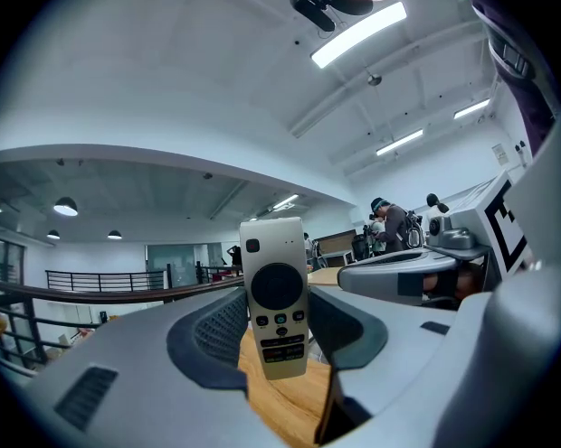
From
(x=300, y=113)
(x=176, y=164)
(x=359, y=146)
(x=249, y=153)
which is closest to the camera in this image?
(x=176, y=164)

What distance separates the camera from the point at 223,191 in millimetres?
4986

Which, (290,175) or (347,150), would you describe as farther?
(347,150)

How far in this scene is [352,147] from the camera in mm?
3801

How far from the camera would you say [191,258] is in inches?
243.05

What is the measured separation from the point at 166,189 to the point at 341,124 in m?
5.813

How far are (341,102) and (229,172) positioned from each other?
280.3 centimetres

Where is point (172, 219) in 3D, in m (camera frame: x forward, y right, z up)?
(5.439, -5.090, 0.185)

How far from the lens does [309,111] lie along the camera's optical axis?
2.626m

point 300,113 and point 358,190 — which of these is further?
point 358,190

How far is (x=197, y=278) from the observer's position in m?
6.167

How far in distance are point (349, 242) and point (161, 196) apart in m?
7.756

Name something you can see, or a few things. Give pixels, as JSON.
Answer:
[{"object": "pale remote control", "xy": [276, 294]}]

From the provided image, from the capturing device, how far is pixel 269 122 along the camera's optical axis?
8.370 ft

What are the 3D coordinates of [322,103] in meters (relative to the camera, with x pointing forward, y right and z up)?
(2.319, 0.921, 2.626)

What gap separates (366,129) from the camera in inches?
124.26

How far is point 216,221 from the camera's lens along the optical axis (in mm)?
7016

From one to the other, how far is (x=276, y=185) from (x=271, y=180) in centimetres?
21.6
